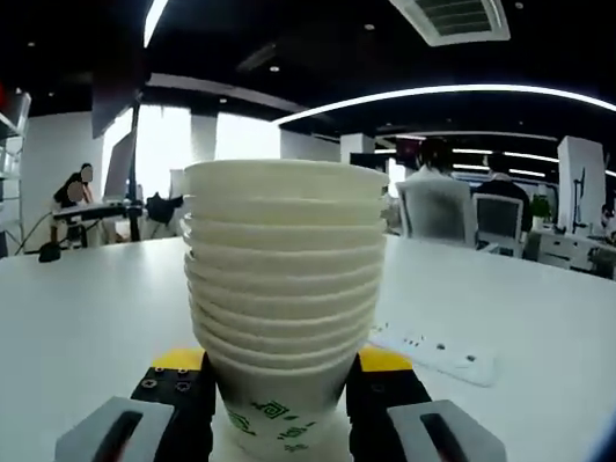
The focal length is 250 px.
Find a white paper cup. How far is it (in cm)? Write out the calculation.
Position in the image: (229, 177)
Endpoints: (286, 197), (287, 160)
Apparent size = √((287 − 286)² + (197 − 160)²) = 37 px
True size ≈ 1.0 cm
Distance from the camera = focal length × true size ÷ apparent size = 250 × 1.0 ÷ 37 = 6.8 cm
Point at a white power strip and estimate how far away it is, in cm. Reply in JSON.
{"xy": [468, 365], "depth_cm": 14.1}
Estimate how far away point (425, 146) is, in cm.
108.7
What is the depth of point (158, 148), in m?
4.209
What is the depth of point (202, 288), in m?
0.078
